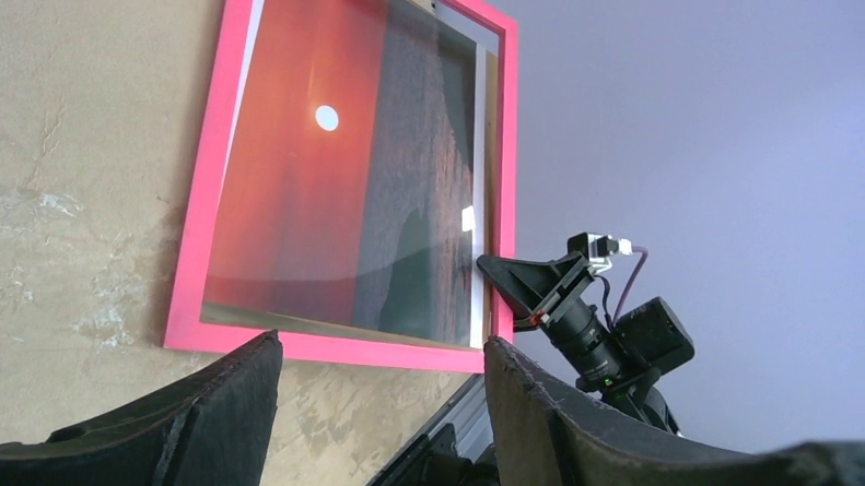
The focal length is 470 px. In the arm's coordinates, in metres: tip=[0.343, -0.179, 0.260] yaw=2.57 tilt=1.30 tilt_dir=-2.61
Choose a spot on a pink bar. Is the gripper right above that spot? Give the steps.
Pink bar: at (194, 335)
Going straight down, the gripper lands at: (33, 347)
Offset right in the image ≈ 0.089 m
Offset up in the image ≈ 0.011 m
Image right, in the arm's axes = (cos(yaw), sin(yaw)) = (cos(2.57), sin(2.57)) = (-0.841, 0.541)
Image up, in the arm's axes = (-sin(yaw), cos(yaw)) = (-0.541, -0.841)
Move = offset right × image right + offset up × image up = 0.089 × (-0.841, 0.541) + 0.011 × (-0.541, -0.841) = (-0.081, 0.039) m
New position = tip + move = (0.343, -0.179) + (-0.081, 0.039) = (0.262, -0.140) m
Distance to move = √((-0.081)² + 0.039²) = 0.090 m
Lined up (within 0.02 m)? 0.090 ≥ 0.02, so no
